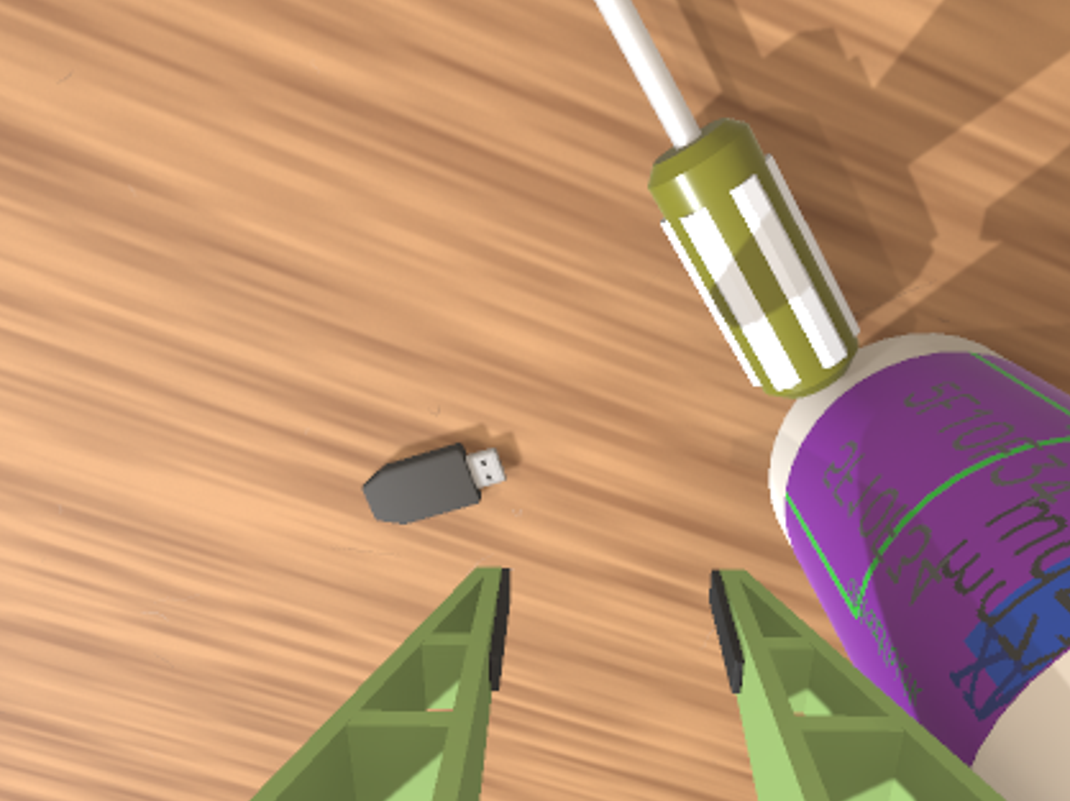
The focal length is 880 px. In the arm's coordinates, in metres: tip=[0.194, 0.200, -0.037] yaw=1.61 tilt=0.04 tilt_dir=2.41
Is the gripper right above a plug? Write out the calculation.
Plug: at (431, 484)
Spot straight below the gripper: (594, 456)
Gap right in the picture ≈ -0.037 m
Gap up in the picture ≈ -0.005 m
Picture right, in the arm's axes = (cos(yaw), sin(yaw)) = (cos(1.61), sin(1.61)) = (-0.039, 0.999)
Picture up, in the arm's axes = (-sin(yaw), cos(yaw)) = (-0.999, -0.039)
Move = gap right · picture right + gap up · picture up = -0.037 · (-0.039, 0.999) + (-0.005) · (-0.999, -0.039) = (0.006, -0.037) m
Goal = tip + move = (0.194, 0.200) + (0.006, -0.037) = (0.200, 0.163) m
Distance to move = √(0.006² + (-0.037)²) = 0.037 m
Lined up (within 0.02 m)? 0.037 ≥ 0.02, so no
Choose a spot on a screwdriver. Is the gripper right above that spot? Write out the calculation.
Screwdriver: at (723, 200)
Spot straight below the gripper: (594, 456)
Gap right in the picture ≈ 0.021 m
Gap up in the picture ≈ 0.058 m
Picture right, in the arm's axes = (cos(yaw), sin(yaw)) = (cos(1.61), sin(1.61)) = (-0.039, 0.999)
Picture up, in the arm's axes = (-sin(yaw), cos(yaw)) = (-0.999, -0.039)
Move = gap right · picture right + gap up · picture up = 0.021 · (-0.039, 0.999) + 0.058 · (-0.999, -0.039) = (-0.059, 0.019) m
Goal = tip + move = (0.194, 0.200) + (-0.059, 0.019) = (0.135, 0.219) m
Distance to move = √((-0.059)² + 0.019²) = 0.062 m
Lined up (within 0.02 m)? 0.062 ≥ 0.02, so no
